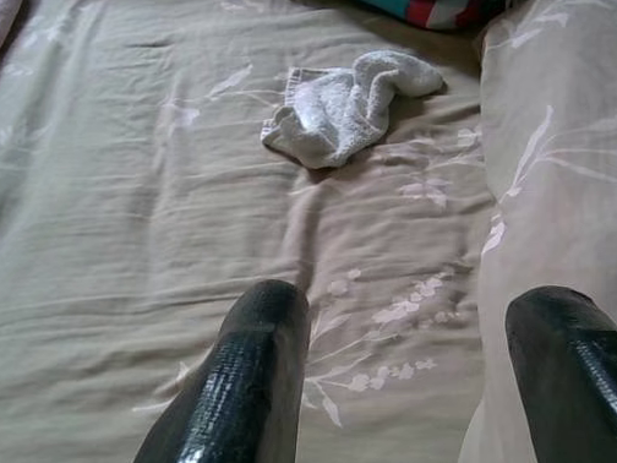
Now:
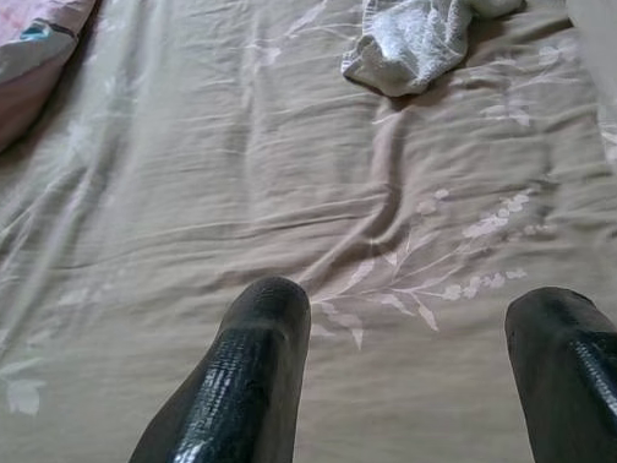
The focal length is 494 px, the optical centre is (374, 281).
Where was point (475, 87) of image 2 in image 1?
[394, 164]
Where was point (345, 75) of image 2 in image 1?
[264, 143]
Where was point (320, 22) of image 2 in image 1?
[243, 87]
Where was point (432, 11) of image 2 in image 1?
[355, 87]
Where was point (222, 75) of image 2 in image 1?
[134, 133]
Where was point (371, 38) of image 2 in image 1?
[290, 110]
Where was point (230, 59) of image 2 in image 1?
[145, 117]
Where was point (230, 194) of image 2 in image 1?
[128, 263]
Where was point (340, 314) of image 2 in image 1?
hidden
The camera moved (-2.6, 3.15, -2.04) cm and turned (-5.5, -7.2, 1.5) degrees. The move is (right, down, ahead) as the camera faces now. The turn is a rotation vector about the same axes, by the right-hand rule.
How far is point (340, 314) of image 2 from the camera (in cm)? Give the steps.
In image 1: hidden, so can't triangulate
Depth ≈ 40.7 cm
